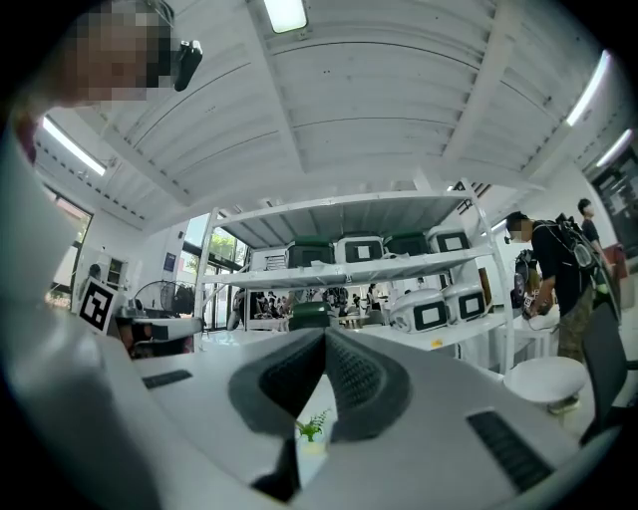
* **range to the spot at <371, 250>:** 0.91 m
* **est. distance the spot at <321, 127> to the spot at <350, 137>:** 0.35 m
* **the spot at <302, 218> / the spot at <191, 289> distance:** 4.25 m
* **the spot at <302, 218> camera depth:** 1.08 m
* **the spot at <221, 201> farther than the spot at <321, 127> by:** 0.56 m
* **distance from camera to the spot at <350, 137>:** 1.42 m
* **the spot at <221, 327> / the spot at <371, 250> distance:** 6.07 m
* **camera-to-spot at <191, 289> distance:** 3.26 m
